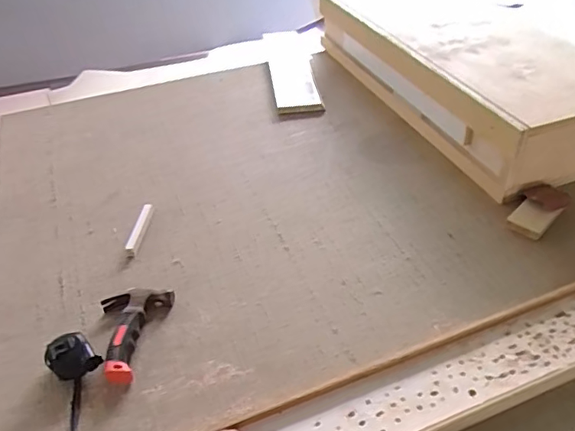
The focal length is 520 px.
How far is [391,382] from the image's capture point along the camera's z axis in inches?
26.42

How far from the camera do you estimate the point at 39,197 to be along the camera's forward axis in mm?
1048

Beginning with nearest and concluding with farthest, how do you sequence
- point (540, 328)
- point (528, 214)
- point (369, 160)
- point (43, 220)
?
point (540, 328) → point (528, 214) → point (43, 220) → point (369, 160)

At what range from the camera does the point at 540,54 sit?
1.036 meters

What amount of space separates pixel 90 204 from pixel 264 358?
51.8 cm

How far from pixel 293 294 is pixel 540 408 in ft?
1.231

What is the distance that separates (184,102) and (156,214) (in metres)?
0.405

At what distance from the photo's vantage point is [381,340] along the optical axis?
0.753 metres

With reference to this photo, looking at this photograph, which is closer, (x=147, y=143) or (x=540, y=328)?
(x=540, y=328)

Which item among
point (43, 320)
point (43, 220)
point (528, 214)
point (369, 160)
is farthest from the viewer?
point (369, 160)

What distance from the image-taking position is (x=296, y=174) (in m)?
1.057

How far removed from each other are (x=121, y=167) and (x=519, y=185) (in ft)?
2.657

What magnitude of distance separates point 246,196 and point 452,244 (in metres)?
0.396

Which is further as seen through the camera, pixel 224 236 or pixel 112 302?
pixel 224 236

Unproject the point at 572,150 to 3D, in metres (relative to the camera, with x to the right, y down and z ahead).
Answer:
(0.515, -0.117, 0.929)

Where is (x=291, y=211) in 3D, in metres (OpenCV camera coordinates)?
(0.008, -0.008, 0.972)

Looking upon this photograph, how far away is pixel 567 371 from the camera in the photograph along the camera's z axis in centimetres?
66.2

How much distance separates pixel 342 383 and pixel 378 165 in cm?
52.2

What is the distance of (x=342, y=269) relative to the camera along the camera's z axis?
856mm

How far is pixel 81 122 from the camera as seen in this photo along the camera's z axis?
49.71 inches

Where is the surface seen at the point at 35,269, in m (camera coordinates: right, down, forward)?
(-0.427, 0.091, 0.894)

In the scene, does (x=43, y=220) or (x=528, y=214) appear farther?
(x=43, y=220)

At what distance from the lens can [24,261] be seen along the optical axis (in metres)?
0.918
